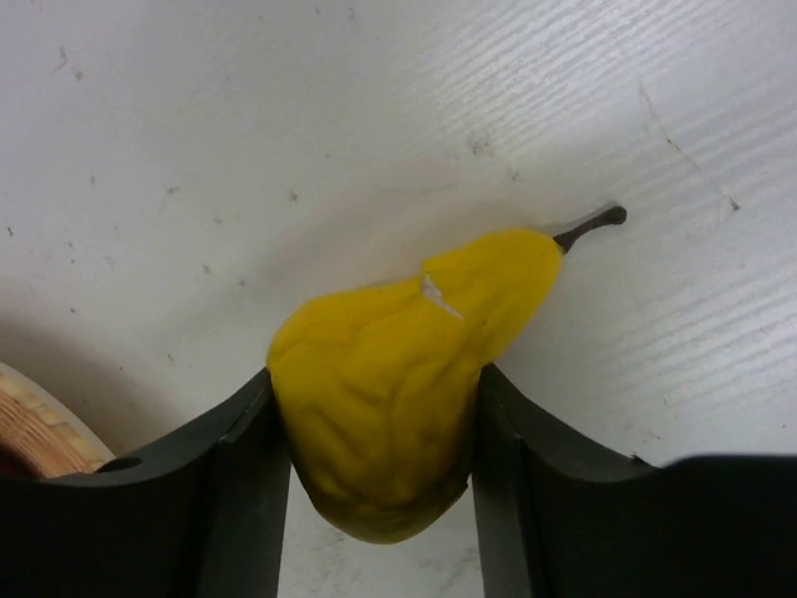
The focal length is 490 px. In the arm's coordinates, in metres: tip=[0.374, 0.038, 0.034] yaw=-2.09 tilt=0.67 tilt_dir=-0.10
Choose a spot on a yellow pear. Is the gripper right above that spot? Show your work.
Yellow pear: pixel (375, 366)
Where the gripper would land: (384, 366)
Gap right in the image ≈ 0.009 m
Gap up in the image ≈ 0.012 m
Image right, in the arm's axes = (cos(yaw), sin(yaw)) = (cos(-2.09), sin(-2.09)) = (-0.496, -0.868)
Image up, in the arm's axes = (-sin(yaw), cos(yaw)) = (0.868, -0.496)
Move = gap right × image right + gap up × image up = 0.009 × (-0.496, -0.868) + 0.012 × (0.868, -0.496) = (0.006, -0.014) m
Target = tip + move = (0.374, 0.038) + (0.006, -0.014) = (0.380, 0.024) m
Distance to move = √(0.006² + (-0.014)²) = 0.015 m
Lined up (within 0.02 m)? 0.015 < 0.02, so yes
